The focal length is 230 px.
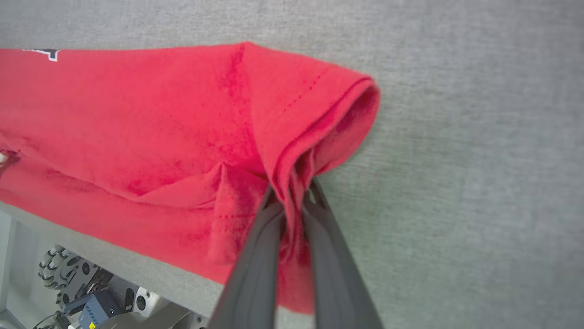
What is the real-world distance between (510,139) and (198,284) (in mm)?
197

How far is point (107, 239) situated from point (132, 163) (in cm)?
7.6

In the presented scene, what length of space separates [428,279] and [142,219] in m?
0.177

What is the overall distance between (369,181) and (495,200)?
56 mm

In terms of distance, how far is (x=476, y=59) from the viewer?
99 millimetres

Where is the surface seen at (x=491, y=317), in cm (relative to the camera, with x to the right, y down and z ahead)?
(9.5, 7.3, 10.0)

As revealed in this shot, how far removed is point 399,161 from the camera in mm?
109

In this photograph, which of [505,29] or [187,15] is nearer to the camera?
[505,29]

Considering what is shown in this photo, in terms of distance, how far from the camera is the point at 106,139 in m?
0.155

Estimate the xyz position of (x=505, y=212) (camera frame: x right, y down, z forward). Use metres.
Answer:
(0.097, 0.022, 0.097)

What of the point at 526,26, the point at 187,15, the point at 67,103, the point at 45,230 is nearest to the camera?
the point at 526,26

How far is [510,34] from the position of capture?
0.096 m

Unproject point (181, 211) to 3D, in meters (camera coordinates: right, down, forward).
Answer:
(-0.071, 0.032, 0.145)

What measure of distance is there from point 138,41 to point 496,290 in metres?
0.248

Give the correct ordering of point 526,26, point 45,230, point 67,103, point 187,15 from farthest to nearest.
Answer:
point 45,230 → point 67,103 → point 187,15 → point 526,26

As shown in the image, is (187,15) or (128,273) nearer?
(187,15)

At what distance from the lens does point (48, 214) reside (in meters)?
0.192

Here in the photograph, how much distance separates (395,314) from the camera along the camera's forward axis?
4.40 inches

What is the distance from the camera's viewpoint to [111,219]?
163 mm

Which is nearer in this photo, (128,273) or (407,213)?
(407,213)

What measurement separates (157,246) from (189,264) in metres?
0.028

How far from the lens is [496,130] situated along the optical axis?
0.320 feet

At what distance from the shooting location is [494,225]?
0.324 feet
